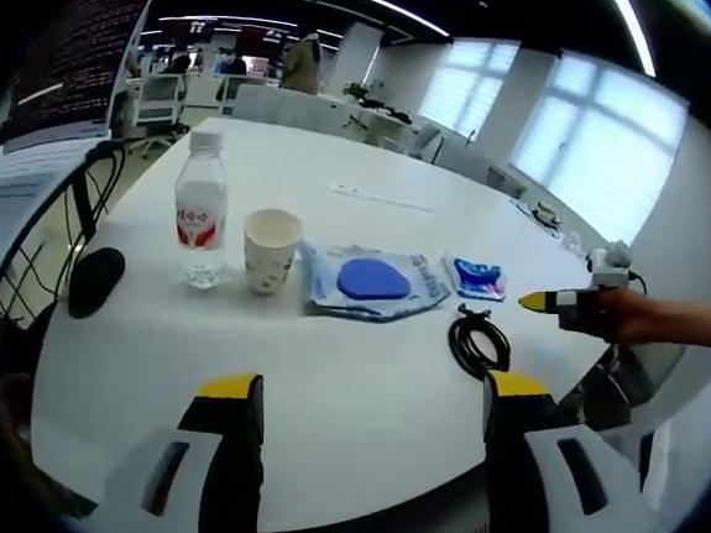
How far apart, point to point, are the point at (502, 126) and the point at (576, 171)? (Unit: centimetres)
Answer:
~119.1 centimetres.
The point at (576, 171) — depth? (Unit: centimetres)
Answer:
~179.9 centimetres.
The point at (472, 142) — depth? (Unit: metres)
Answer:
~3.043 metres.
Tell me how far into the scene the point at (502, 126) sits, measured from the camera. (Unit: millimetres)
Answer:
~2583 millimetres.
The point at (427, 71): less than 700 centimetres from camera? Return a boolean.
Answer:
True
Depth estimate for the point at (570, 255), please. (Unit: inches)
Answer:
~42.3 inches.
